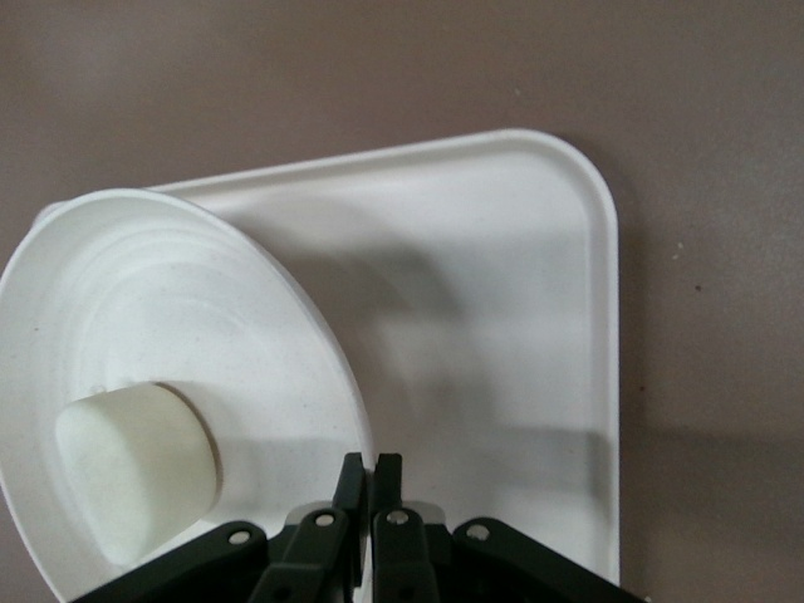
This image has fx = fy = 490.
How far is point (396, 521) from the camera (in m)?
0.12
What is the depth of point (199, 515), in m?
0.20
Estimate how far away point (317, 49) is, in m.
0.20
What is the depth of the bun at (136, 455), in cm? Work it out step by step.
Actual size: about 6.0 cm
Edges: (106, 393), (175, 535)
Apparent size = sqrt((175 - 106)^2 + (535 - 393)^2) = 158 px
Depth = focal length * actual size / apparent size = 490 * 6.0 / 158 = 18.6 cm
